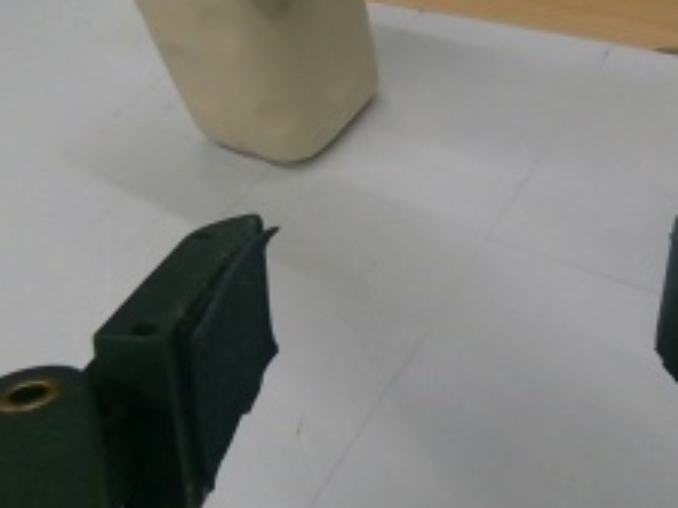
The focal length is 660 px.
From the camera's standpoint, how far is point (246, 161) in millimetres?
340

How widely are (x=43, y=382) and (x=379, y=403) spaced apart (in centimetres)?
17.1

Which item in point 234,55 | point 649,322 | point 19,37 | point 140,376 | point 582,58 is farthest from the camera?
point 19,37

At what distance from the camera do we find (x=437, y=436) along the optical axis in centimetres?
22.0

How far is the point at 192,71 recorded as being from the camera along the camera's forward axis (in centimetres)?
30.3

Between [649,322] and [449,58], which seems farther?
[449,58]

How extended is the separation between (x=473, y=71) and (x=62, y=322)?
0.236 m

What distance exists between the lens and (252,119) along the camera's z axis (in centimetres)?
30.4

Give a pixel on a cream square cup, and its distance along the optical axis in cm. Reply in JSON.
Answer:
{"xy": [255, 34], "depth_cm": 26.8}

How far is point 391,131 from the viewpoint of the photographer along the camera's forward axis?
330 millimetres

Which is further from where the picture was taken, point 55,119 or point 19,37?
point 19,37

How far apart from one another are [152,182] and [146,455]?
0.939 ft

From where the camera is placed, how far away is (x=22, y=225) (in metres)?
0.348

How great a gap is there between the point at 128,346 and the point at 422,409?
17.0 cm

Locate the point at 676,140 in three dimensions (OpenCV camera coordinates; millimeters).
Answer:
(153, -51, 281)

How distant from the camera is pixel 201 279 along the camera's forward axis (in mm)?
84

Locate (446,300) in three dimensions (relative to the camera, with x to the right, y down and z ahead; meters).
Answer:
(0.043, 0.018, 0.255)

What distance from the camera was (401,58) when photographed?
1.217 ft
